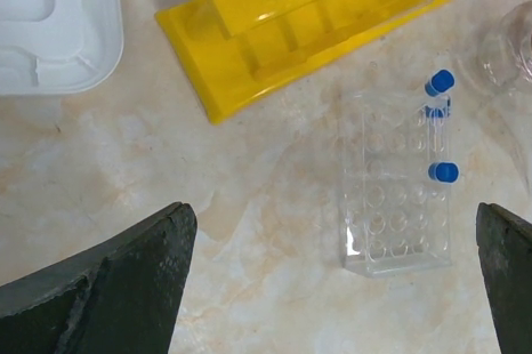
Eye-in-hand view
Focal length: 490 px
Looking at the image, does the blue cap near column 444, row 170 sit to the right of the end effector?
yes
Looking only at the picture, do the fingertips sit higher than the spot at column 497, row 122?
No.
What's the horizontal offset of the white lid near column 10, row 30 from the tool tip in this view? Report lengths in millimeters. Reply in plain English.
The lateral shift required before the jaws line up with the white lid near column 10, row 30 is 176 millimeters to the left.
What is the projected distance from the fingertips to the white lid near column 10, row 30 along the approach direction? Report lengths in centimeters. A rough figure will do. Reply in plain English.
The gripper's remaining advance to be level with the white lid near column 10, row 30 is 14 centimeters.
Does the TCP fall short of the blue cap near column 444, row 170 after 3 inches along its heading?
yes
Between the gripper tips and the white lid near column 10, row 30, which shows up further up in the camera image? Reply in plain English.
The white lid near column 10, row 30 is further up in the camera image.
